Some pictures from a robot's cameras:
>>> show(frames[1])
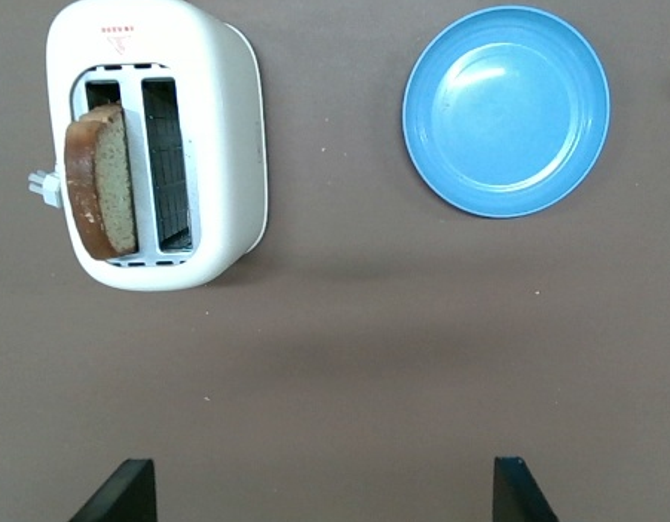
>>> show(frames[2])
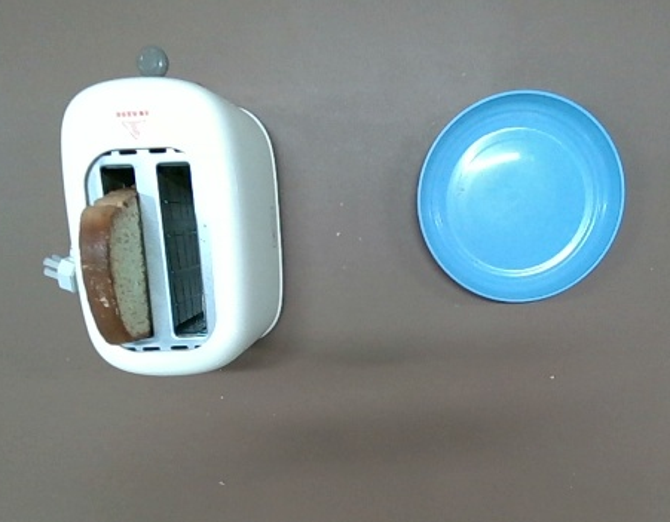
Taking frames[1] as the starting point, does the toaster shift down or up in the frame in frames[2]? down
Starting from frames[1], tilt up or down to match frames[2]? up
